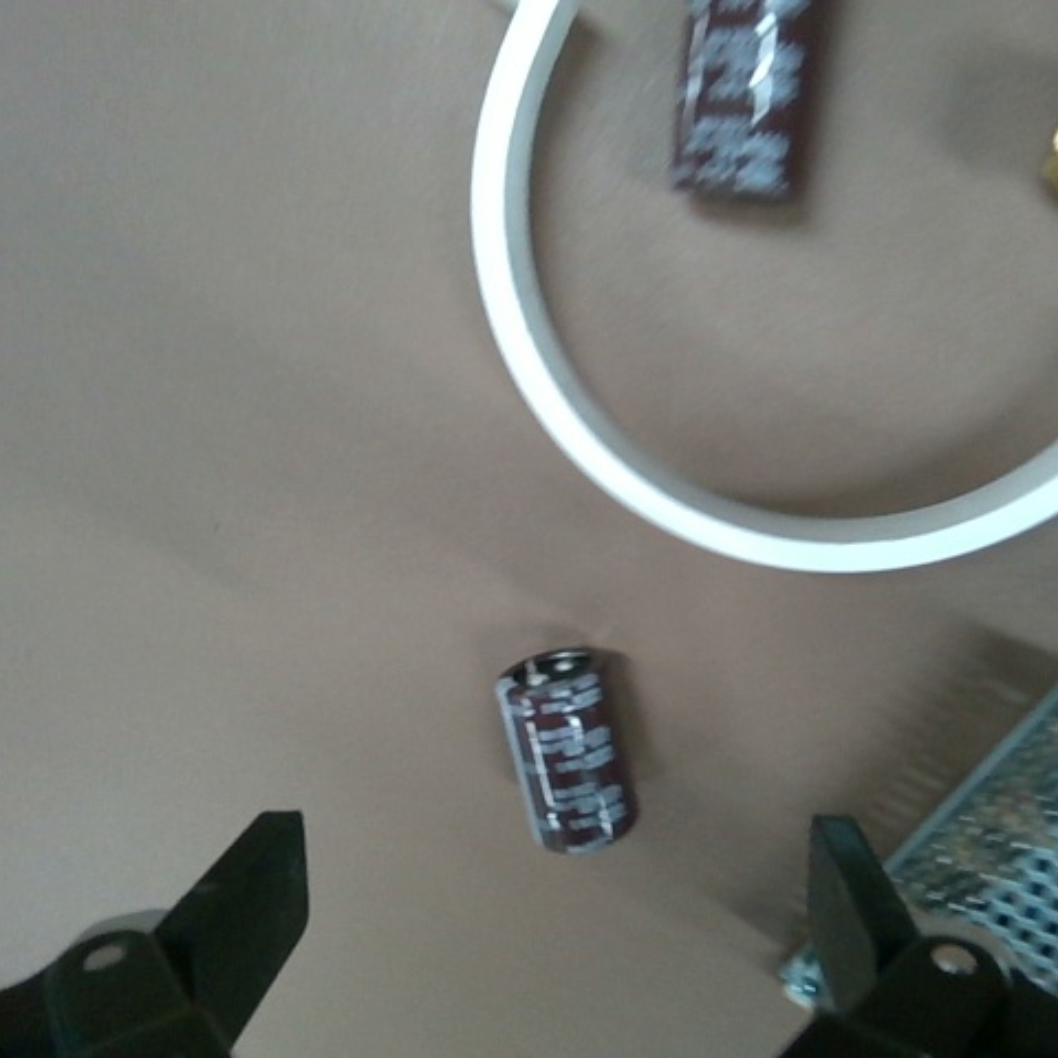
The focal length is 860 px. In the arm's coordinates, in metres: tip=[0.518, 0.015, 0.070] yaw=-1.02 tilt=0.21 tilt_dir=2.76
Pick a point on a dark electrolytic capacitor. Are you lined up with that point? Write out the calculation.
Dark electrolytic capacitor: pixel (552, 695)
Spot straight below the gripper: (607, 737)
Error right in the image ≈ -0.014 m
Error up in the image ≈ 0.011 m
Image right, in the arm's axes = (cos(yaw), sin(yaw)) = (cos(-1.02), sin(-1.02)) = (0.523, -0.852)
Image up, in the arm's axes = (-sin(yaw), cos(yaw)) = (0.852, 0.523)
Move = error right * image right + error up * image up = -0.014 * (0.523, -0.852) + 0.011 * (0.852, 0.523) = (0.002, 0.018) m
New position = tip + move = (0.518, 0.015) + (0.002, 0.018) = (0.520, 0.033) m
Length of the move = sqrt(0.002^2 + 0.018^2) = 0.018 m
Lined up (within 0.02 m)? 0.018 < 0.02, so yes
